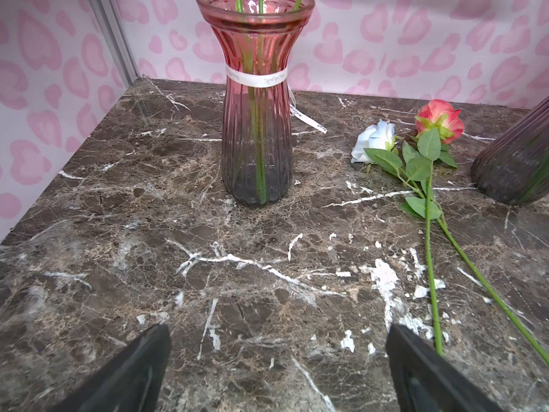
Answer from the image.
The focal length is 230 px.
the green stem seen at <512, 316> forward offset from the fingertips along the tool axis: 0.11 m
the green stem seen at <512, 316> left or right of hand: Right
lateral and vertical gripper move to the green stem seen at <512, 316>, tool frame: Right 0.26 m; down 0.13 m
